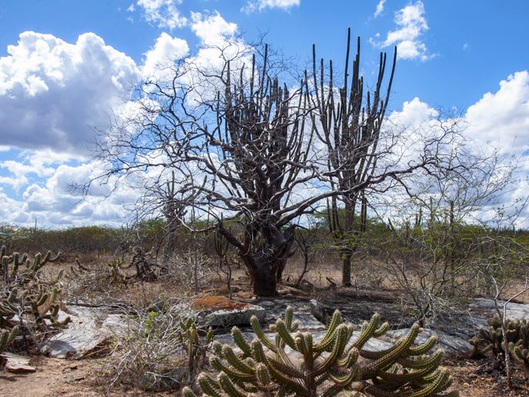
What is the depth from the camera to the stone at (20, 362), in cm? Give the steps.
Opposite edges: (2, 359), (36, 369)
Physical span parallel to the image plane ≈ 37.1 cm
Span in the image = sqrt((36 - 2)^2 + (369 - 359)^2) = 35 px
Focal length ≈ 490 px
Depth = focal length * physical span / span in the image = 490 * 37.1 / 35 = 519.4 cm
